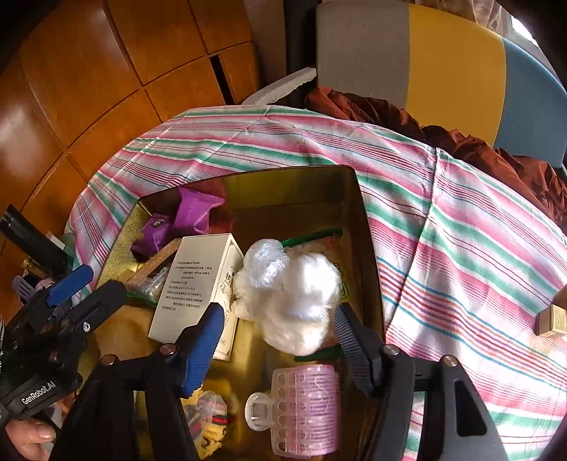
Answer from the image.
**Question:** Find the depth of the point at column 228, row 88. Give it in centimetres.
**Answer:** 89

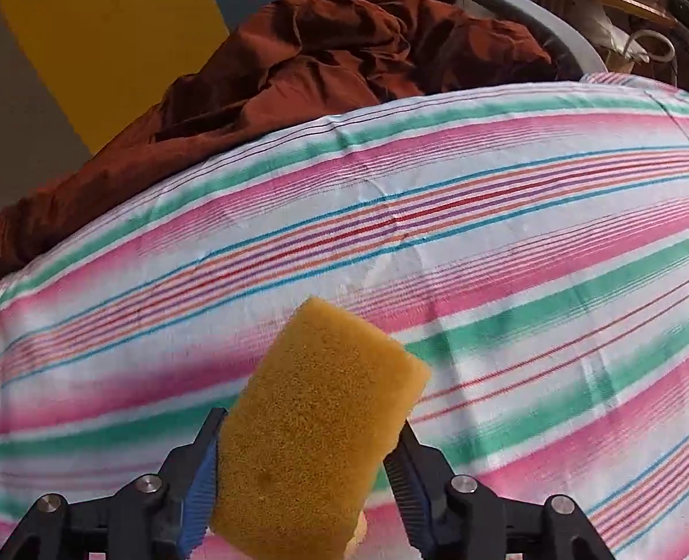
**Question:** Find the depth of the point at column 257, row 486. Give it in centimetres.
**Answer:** 8

